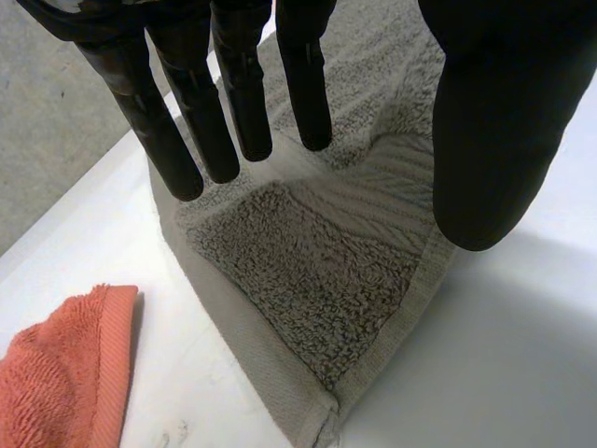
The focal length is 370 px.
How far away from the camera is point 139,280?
0.23m

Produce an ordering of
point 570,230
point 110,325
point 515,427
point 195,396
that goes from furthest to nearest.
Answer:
1. point 110,325
2. point 195,396
3. point 570,230
4. point 515,427

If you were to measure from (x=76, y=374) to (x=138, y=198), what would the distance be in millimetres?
192

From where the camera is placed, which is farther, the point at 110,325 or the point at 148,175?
the point at 148,175

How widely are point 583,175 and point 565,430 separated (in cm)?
9.1

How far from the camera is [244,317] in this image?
159 mm

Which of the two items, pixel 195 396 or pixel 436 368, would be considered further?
pixel 195 396

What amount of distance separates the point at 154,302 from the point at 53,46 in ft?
1.73

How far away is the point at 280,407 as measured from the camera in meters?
0.13

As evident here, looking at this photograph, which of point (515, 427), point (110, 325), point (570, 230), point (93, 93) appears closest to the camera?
point (515, 427)

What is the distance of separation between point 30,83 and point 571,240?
0.67 m

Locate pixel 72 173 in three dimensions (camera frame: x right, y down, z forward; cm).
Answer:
(-36.9, -8.8, 59.0)

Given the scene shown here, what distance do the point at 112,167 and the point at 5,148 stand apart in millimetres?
185

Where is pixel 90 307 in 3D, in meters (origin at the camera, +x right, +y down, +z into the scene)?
(-0.113, 0.043, 0.197)

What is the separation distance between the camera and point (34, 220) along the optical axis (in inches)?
22.85

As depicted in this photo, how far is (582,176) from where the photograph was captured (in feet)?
0.45

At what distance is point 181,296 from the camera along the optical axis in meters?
0.19

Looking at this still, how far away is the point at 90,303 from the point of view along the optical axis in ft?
0.65

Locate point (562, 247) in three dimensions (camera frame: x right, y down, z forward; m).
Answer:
(0.091, 0.007, 0.125)

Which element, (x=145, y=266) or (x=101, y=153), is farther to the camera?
(x=101, y=153)

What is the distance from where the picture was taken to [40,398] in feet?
0.54

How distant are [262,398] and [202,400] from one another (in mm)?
28

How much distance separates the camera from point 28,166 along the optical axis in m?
0.56
